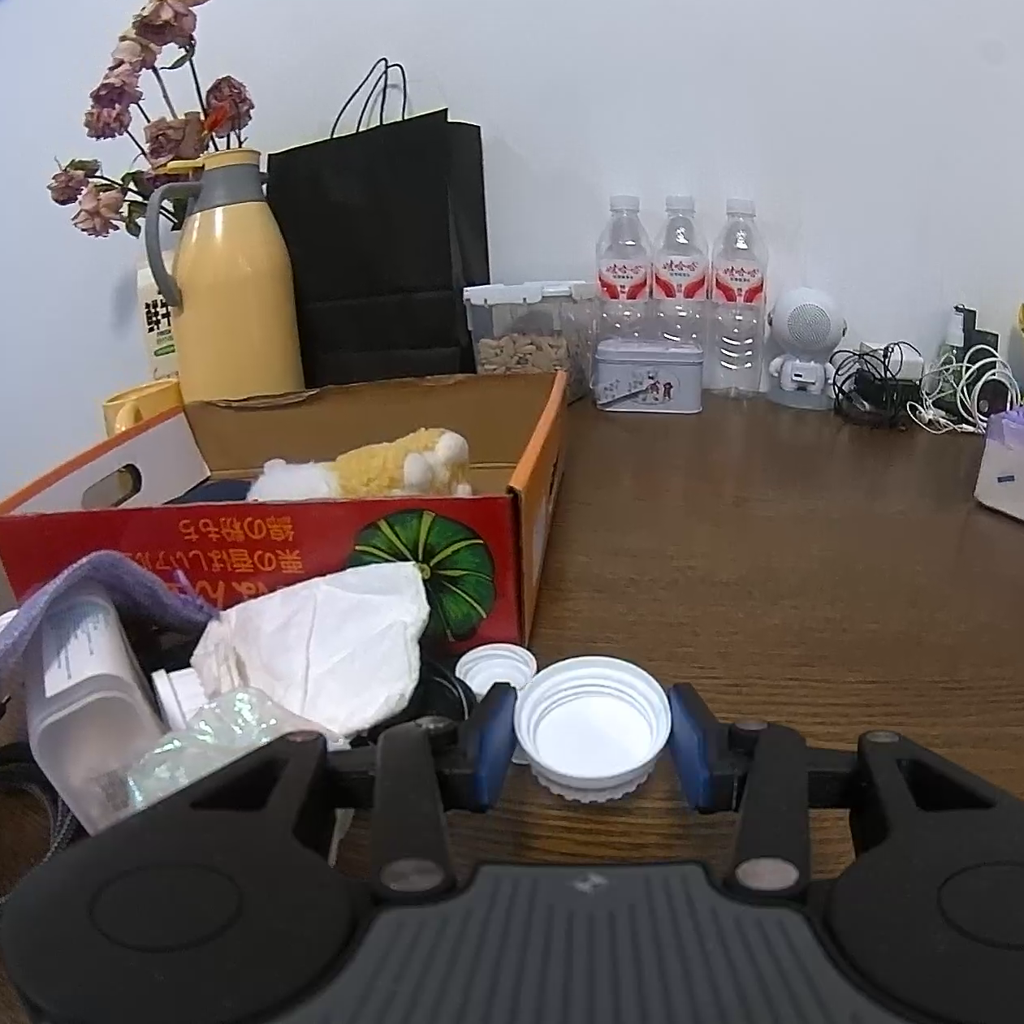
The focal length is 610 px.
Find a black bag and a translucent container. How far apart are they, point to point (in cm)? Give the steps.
Black bag: at (381, 212), depth ≈ 53.9 cm
Translucent container: at (520, 326), depth ≈ 55.8 cm
Offset across the image ≈ 20.9 cm
Depth offset = 55.8 − 53.9 = 1.9 cm
Straight-line distance = √(offset across the image² + depth offset²) = √(20.9² + 1.9²) = 21.0 cm
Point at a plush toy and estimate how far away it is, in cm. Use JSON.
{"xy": [426, 461], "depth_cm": 29.3}
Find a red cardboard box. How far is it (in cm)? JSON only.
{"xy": [480, 545], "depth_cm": 21.2}
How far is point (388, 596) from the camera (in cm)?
19.1
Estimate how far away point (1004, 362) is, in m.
0.527
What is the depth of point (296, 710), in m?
0.171
